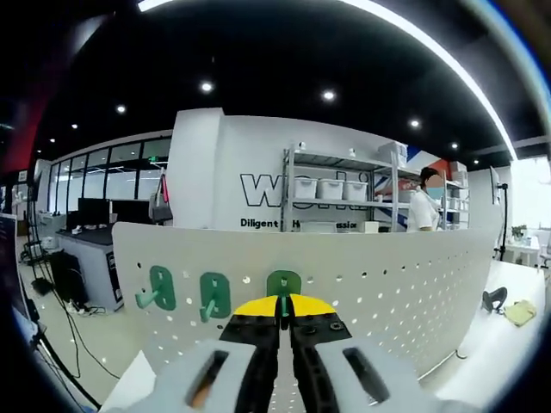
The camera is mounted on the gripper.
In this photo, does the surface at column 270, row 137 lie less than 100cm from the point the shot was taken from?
No
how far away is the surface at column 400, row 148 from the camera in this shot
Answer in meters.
2.251m
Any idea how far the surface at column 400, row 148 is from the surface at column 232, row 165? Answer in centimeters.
260.0cm
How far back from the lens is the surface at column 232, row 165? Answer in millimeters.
2518mm
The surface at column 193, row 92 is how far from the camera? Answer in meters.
2.231m
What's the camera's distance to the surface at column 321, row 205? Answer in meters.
2.672m
